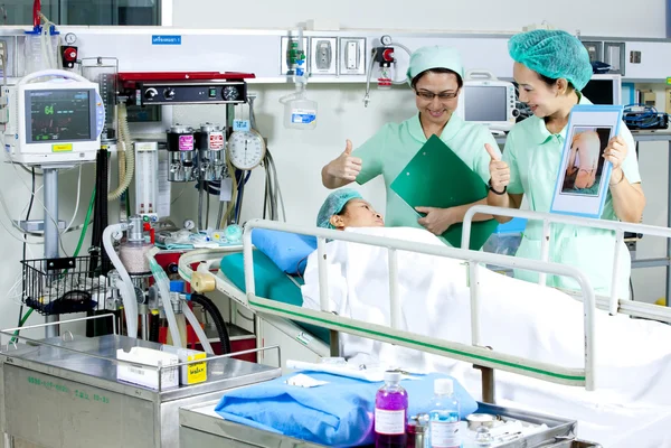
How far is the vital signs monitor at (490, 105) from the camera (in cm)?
721.3
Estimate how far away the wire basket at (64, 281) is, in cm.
552.8
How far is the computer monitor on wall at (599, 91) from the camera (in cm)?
766.8
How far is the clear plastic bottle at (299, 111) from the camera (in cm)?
693.0
